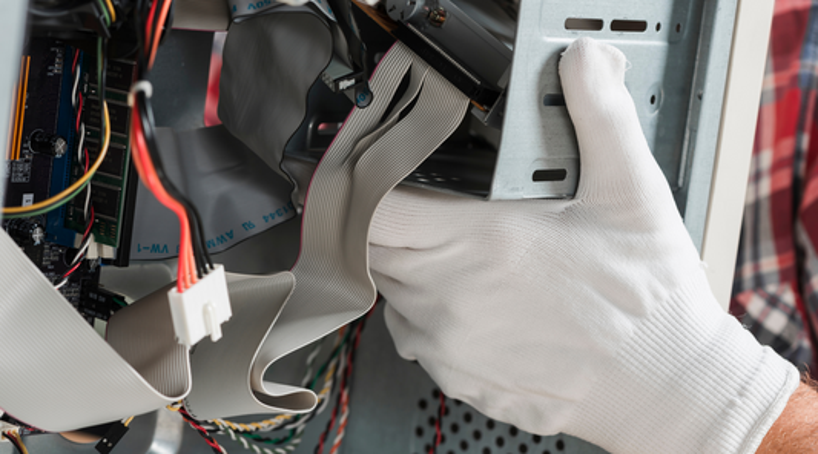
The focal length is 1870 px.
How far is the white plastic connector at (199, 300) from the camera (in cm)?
66.3
